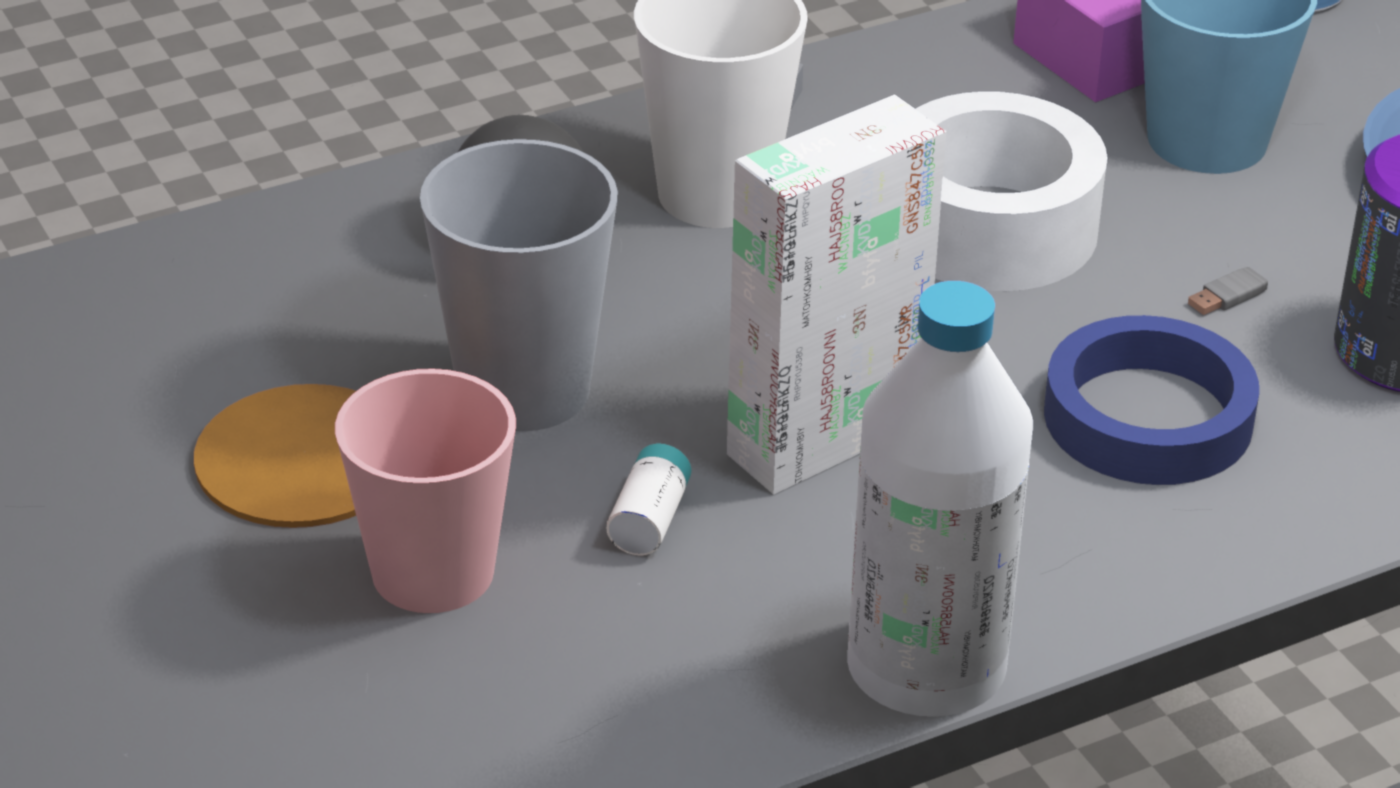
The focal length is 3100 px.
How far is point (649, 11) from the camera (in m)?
1.576
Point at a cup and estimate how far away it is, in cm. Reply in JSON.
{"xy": [435, 518], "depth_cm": 132.5}
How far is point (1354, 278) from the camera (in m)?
1.490
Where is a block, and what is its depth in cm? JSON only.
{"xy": [1085, 42], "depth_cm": 168.9}
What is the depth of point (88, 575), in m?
1.386
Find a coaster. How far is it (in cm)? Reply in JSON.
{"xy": [277, 457], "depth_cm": 144.6}
